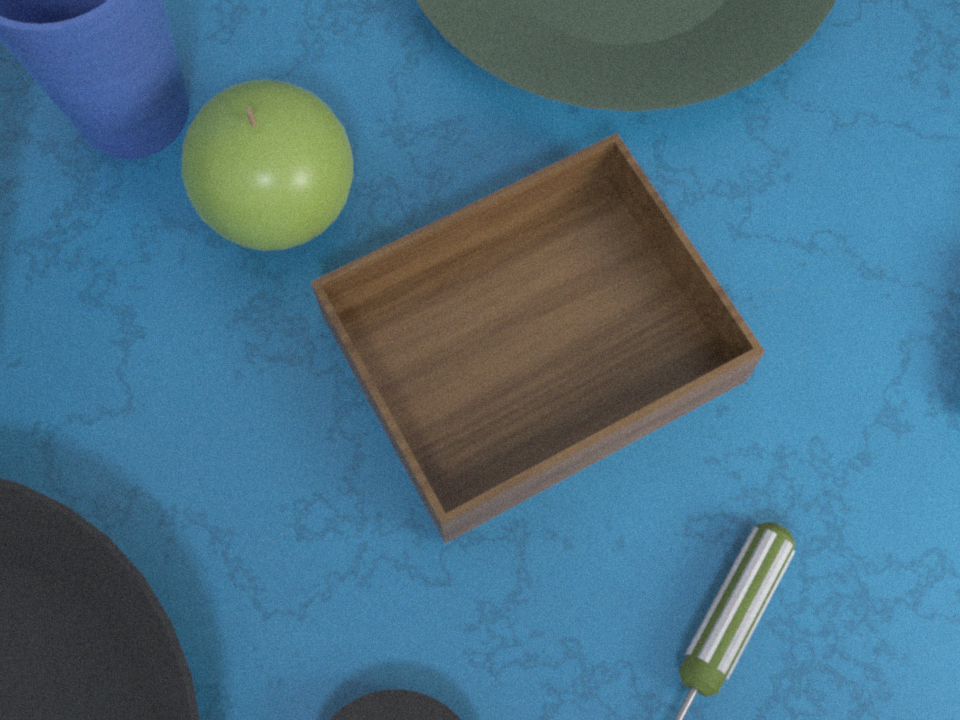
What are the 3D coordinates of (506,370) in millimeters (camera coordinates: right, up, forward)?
(12, -5, 504)

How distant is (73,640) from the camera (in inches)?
18.26

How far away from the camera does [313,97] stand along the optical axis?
493 millimetres

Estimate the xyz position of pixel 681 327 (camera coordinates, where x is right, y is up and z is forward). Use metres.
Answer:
(0.089, 0.014, 0.510)

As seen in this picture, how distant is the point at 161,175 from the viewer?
0.542 meters

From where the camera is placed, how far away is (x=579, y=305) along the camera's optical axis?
0.514m

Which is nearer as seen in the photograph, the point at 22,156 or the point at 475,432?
the point at 475,432

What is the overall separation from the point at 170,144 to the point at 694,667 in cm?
33.3

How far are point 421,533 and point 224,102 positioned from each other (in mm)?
197

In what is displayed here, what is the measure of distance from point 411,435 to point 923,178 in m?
0.266

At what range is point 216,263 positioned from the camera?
526mm

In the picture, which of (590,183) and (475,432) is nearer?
(475,432)

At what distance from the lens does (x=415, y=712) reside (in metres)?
0.439

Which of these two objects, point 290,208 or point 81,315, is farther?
point 81,315

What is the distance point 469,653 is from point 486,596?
0.024 m

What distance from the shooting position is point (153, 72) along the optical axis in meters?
0.494

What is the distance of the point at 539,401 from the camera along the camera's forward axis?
499 millimetres
